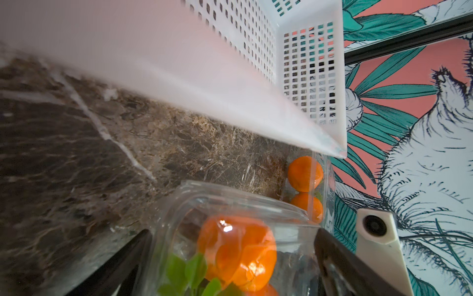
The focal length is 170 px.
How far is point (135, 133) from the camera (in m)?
0.114
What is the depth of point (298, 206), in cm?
30.9
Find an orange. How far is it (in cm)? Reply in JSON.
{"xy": [299, 167], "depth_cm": 31.1}
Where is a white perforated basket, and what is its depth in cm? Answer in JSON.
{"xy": [270, 42], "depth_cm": 28.3}
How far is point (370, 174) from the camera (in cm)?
49.7
